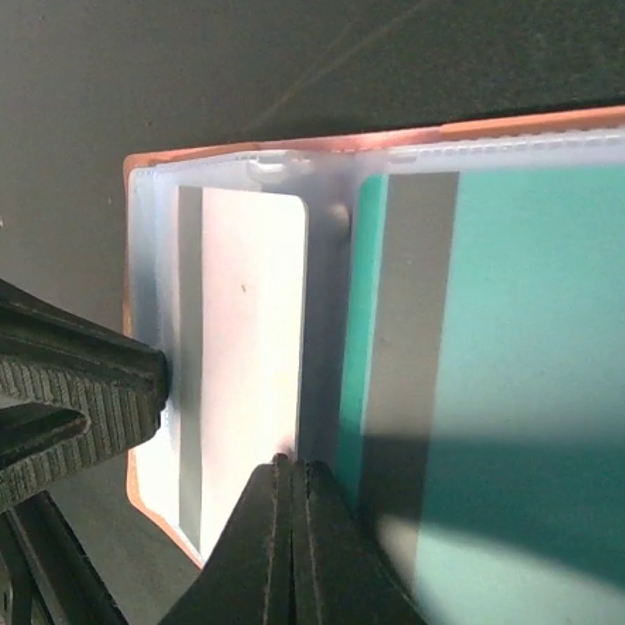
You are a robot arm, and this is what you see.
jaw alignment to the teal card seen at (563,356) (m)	0.030 to the right / 0.039 up
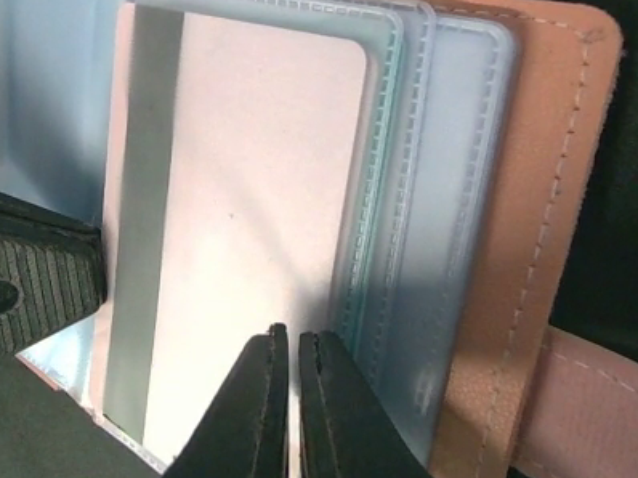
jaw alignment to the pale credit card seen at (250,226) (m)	0.007 to the left / 0.015 up
